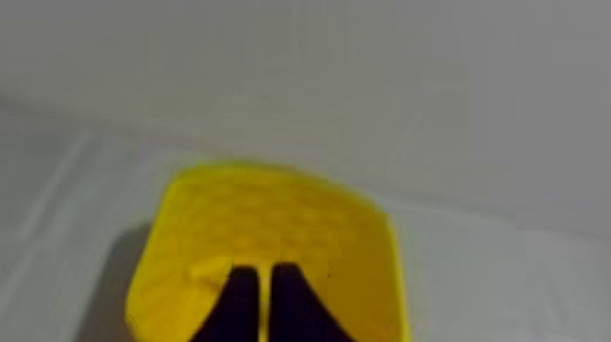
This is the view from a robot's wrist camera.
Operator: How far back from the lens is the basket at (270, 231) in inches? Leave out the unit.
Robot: 20.9
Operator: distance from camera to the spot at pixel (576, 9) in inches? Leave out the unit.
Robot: 23.0
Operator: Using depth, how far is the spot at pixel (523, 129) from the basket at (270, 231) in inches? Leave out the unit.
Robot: 13.7
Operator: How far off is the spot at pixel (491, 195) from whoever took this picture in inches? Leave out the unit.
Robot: 28.2
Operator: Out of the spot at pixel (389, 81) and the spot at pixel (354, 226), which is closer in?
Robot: spot at pixel (354, 226)
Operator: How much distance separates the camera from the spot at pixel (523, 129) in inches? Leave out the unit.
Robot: 26.2
